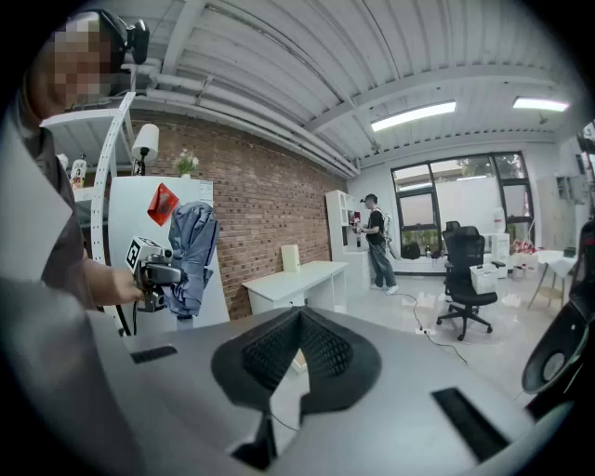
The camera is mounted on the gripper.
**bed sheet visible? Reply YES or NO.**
NO

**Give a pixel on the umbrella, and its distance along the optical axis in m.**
(192, 246), 0.22 m

